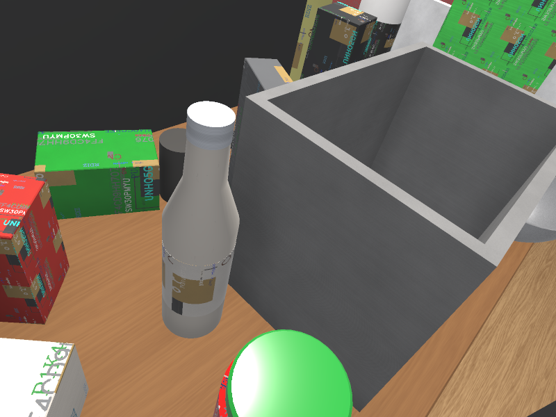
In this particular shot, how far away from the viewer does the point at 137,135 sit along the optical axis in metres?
0.472

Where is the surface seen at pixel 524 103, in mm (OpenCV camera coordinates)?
(266, -113, 423)

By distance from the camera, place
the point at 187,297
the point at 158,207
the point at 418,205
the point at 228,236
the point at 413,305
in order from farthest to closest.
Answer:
the point at 158,207 → the point at 187,297 → the point at 228,236 → the point at 413,305 → the point at 418,205

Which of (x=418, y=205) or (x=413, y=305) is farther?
(x=413, y=305)

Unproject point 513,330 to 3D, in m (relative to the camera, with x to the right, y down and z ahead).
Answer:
(0.876, 0.453, 1.452)

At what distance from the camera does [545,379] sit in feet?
4.358

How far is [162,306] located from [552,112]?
443 millimetres

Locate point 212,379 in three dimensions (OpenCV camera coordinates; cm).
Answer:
(-6.0, 15.5, 35.6)

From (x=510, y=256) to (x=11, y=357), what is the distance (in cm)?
59.5

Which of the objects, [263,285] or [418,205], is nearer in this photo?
[418,205]

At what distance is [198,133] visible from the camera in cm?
23.8

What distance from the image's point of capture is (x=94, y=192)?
43.9 cm

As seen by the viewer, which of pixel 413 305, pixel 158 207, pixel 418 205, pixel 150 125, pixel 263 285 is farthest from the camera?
pixel 150 125

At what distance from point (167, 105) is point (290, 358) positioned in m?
0.738

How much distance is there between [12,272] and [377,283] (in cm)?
27.9

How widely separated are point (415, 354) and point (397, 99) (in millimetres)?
308

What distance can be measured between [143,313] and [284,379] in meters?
0.218

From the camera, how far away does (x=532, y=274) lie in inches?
66.69

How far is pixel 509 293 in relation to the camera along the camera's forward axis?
158.5cm

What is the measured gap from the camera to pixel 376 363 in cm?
31.6

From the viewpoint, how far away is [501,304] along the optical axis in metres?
1.535

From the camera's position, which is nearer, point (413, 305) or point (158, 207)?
point (413, 305)

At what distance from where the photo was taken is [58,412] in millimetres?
260
